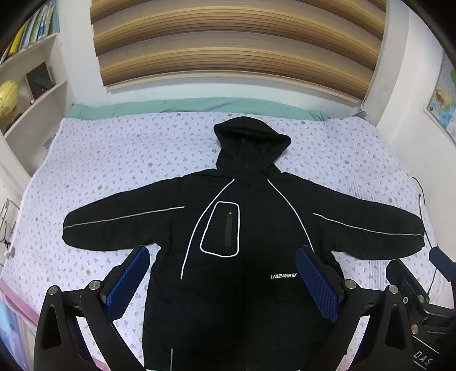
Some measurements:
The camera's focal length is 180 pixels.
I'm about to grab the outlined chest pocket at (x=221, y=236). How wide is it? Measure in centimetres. Best guess: 9.8 cm.
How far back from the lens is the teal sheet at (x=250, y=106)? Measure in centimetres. Looks like 76.5 cm.
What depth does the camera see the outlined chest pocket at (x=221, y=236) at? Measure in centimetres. Depth: 48.8 cm.
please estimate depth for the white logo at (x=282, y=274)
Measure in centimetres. Looks like 41.7 cm.
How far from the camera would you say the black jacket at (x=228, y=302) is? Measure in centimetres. The black jacket at (x=228, y=302) sits about 37.4 cm away.
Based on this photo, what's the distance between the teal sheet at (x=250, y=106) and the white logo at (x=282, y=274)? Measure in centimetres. The distance is about 72.8 cm.
